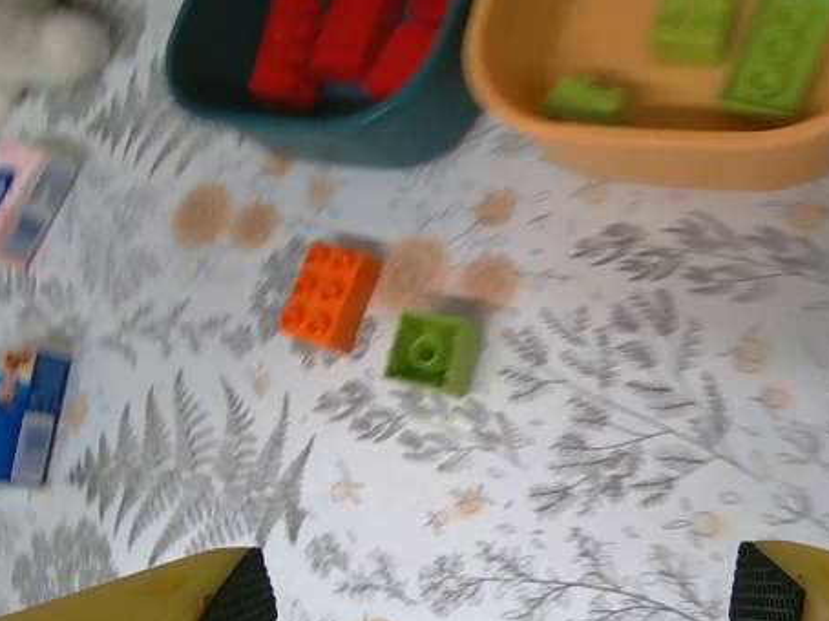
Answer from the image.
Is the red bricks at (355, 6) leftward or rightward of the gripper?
left

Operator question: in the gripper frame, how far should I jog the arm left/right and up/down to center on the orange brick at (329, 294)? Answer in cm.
7.7 centimetres to the left, then 6.5 centimetres down

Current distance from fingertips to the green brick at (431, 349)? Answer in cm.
approximately 22.1 centimetres

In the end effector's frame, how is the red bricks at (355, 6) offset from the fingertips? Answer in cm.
7.4 centimetres to the left, then 5.6 centimetres up, then 34.5 centimetres forward

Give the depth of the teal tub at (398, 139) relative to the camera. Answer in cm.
approximately 32.5 centimetres

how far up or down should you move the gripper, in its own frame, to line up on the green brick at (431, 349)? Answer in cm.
7.7 centimetres down

